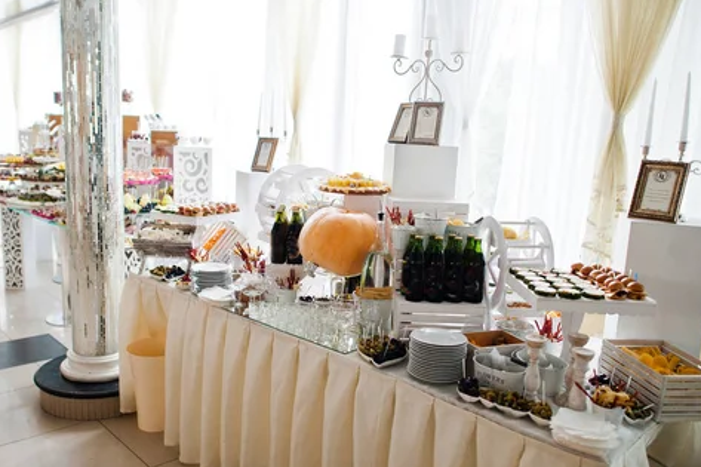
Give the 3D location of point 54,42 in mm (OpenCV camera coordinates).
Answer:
(-4893, -3155, 9536)

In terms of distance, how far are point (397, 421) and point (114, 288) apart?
198cm

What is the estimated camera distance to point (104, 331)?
3083 millimetres

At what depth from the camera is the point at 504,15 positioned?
360 cm

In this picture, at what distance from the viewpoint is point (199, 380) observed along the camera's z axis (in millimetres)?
2458

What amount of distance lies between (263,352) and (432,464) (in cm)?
74

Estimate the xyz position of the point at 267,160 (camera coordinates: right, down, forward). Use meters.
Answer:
(-0.59, -0.52, 4.18)

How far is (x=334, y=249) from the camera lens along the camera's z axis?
2.05 m

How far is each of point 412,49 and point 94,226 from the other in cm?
238

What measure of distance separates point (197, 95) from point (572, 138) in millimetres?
4196

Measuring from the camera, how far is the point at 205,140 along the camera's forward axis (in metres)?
5.29

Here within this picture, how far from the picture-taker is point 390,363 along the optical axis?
71.0 inches

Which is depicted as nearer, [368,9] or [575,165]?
[575,165]

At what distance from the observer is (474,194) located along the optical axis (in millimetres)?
3852

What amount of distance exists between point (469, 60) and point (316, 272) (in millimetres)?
1963

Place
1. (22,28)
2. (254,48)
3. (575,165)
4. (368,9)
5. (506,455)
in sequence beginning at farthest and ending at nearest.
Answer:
(22,28) → (254,48) → (368,9) → (575,165) → (506,455)

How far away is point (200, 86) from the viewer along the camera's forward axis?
6259 millimetres

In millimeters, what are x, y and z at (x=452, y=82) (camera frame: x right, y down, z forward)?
(642, -954, 3779)

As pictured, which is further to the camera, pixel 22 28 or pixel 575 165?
pixel 22 28

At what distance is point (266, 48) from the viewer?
5.35 meters

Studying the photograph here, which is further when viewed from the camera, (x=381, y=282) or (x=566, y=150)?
(x=566, y=150)

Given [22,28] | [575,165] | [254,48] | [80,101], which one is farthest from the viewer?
[22,28]

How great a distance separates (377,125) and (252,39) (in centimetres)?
192
